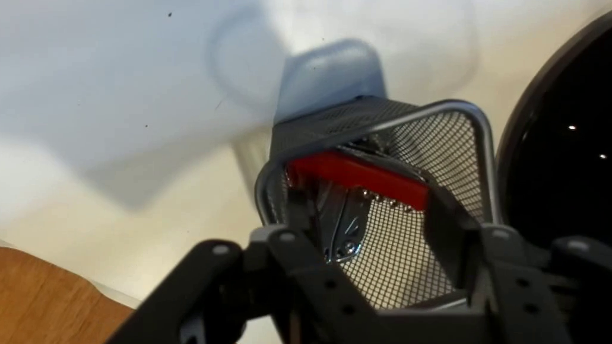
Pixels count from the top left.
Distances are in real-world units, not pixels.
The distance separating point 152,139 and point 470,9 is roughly 213 millimeters.
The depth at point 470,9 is 274 millimeters.
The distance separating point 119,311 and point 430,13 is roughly 1213 millimeters.
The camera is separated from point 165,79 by 256 millimeters.
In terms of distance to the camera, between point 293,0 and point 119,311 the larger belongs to point 119,311.
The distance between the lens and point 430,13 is 271 millimeters.
